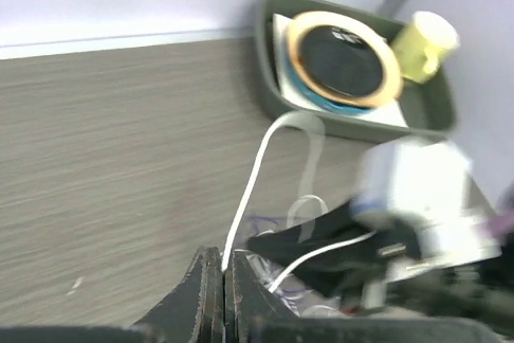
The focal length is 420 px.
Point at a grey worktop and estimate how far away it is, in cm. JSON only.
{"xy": [51, 165], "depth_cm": 50.2}
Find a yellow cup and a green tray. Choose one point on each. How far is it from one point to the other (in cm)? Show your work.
Yellow cup: at (424, 41), depth ≈ 66.6 cm
Green tray: at (264, 32), depth ≈ 65.9 cm
Offset in the image plane ≈ 26.0 cm
Depth offset = 66.6 − 65.9 = 0.7 cm
Total distance = √(offset in the image plane² + depth offset²) = √(26.0² + 0.7²) = 26.0 cm
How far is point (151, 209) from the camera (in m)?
0.517
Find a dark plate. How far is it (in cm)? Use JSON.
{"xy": [344, 59], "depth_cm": 65.1}
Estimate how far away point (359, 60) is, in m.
0.659
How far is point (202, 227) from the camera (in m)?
0.527
